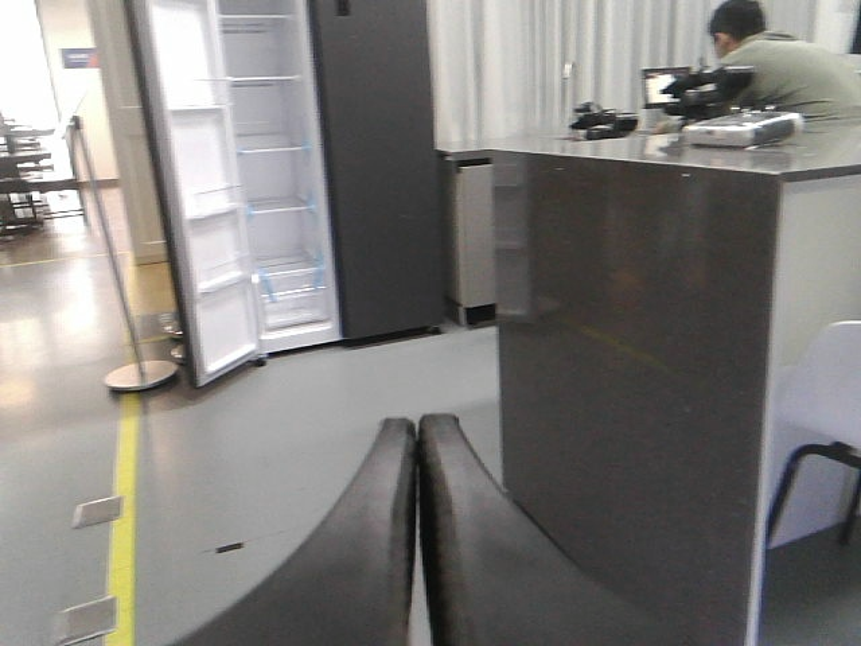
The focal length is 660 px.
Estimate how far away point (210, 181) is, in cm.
243.7
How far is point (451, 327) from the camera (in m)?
3.053
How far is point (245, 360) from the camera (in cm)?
266.5
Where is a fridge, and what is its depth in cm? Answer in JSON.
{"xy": [288, 108], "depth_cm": 301.6}
